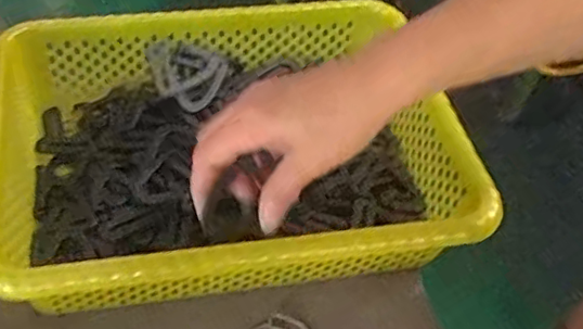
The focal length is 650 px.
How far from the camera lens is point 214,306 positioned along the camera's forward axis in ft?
1.579

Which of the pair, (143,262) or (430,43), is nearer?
(430,43)

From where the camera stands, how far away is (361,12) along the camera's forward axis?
0.591 metres

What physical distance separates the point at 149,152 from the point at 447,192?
0.240 metres

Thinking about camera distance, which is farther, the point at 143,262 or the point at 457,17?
the point at 143,262

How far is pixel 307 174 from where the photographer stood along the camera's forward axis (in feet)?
1.212

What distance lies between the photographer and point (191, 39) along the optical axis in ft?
1.859

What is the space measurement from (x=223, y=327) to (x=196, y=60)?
0.774 feet

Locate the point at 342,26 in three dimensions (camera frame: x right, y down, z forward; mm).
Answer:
(46, -126, 598)

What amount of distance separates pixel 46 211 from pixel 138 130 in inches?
4.01

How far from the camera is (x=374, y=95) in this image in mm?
353

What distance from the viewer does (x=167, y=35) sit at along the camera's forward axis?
560 millimetres

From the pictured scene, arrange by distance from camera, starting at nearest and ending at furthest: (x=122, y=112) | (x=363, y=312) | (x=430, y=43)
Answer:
(x=430, y=43), (x=363, y=312), (x=122, y=112)

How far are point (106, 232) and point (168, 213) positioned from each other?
49 mm

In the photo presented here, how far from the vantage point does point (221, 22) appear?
567 millimetres

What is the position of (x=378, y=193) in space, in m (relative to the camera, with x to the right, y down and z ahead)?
(0.070, 0.023, 0.535)

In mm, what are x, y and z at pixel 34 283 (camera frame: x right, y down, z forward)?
(-156, 72, 385)

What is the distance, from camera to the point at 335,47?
2.008ft

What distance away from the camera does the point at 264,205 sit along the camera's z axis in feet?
1.282

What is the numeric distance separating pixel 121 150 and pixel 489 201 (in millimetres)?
290

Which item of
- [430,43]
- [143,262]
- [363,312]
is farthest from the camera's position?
[363,312]

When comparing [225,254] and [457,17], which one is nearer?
[457,17]

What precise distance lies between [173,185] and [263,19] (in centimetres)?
17.2
